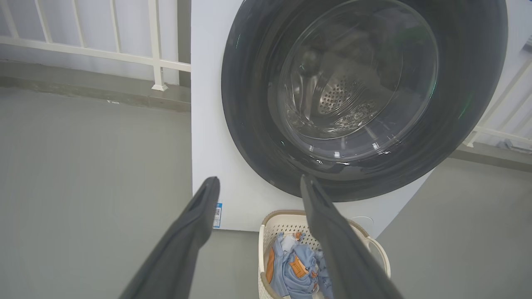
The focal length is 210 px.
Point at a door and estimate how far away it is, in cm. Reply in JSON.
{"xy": [249, 104], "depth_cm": 34.8}
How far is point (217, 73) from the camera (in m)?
0.343
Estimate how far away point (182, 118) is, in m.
1.026
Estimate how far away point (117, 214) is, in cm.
55.9
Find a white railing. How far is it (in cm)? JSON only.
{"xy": [156, 45], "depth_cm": 95.0}
